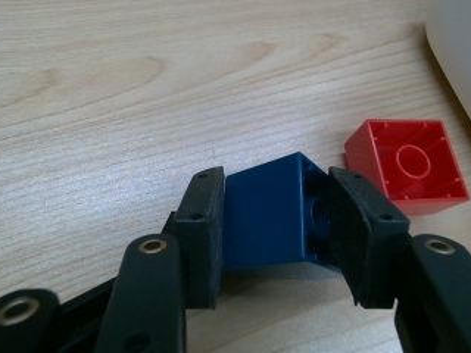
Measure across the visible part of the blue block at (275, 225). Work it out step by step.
Real size ≈ 2.7 cm
Opposite edges: (272, 162), (278, 263)
Size in pixels = √((278 - 272)² + (263 - 162)²) = 101 px
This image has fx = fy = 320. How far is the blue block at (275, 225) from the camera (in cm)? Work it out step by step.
Distance from the camera = focal length × real size / size in pixels = 320 × 2.7 / 101 = 8.6 cm
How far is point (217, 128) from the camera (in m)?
0.13
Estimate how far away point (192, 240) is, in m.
0.07
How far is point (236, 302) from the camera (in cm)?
10.5
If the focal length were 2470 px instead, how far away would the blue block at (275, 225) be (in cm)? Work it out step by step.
Distance from the camera = focal length × real size / size in pixels = 2470 × 2.7 / 101 = 66.0 cm
